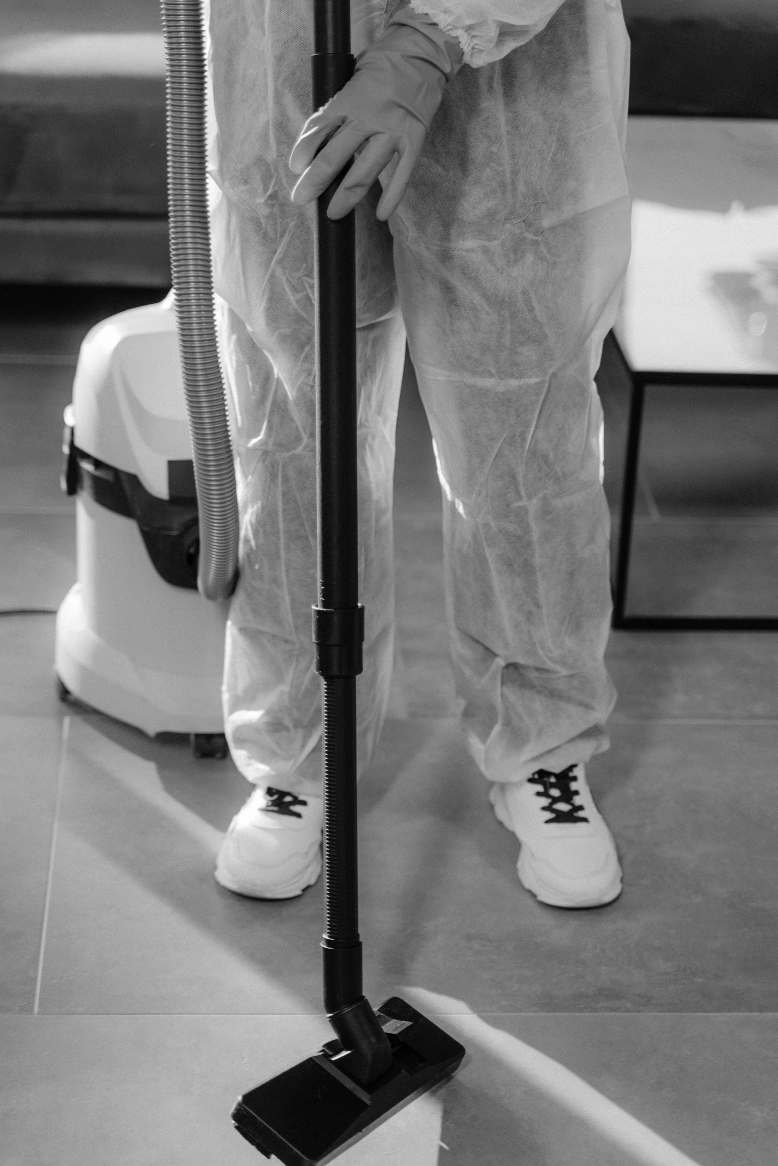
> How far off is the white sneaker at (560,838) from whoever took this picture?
2.46 m
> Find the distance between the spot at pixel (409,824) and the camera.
2.59 m
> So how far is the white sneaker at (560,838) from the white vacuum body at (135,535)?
0.63 m
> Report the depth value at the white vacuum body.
2.62 m
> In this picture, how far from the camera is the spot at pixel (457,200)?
2.17 m
